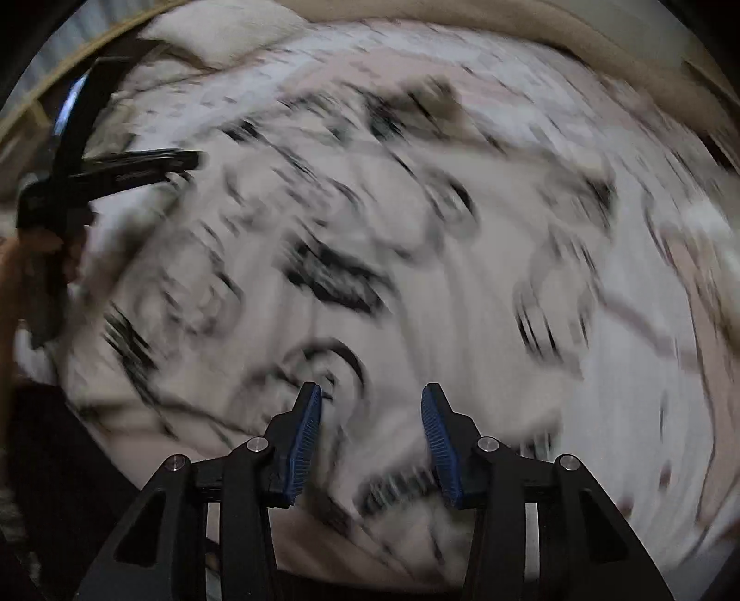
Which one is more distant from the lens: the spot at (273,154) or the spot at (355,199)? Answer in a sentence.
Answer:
The spot at (273,154) sits farther back.
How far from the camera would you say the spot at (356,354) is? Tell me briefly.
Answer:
Estimated at 150 mm.
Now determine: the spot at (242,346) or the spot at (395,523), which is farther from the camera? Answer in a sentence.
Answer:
The spot at (242,346), it's more distant.
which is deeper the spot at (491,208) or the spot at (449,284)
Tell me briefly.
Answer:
The spot at (491,208), I'd say.
